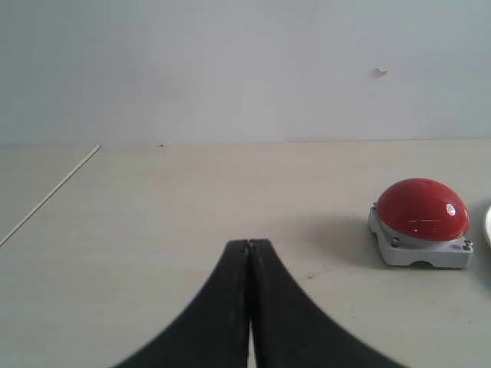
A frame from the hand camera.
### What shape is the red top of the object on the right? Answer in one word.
Dome

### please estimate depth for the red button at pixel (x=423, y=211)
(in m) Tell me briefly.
The red button at pixel (x=423, y=211) appears at a camera distance of 0.38 m.

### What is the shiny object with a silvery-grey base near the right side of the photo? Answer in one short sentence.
It is a large red push button.

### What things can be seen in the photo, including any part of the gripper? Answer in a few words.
Push button, table, wall, thin pale strip, edge of a white object, dark gripper

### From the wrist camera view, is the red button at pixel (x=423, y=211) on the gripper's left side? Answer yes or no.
no

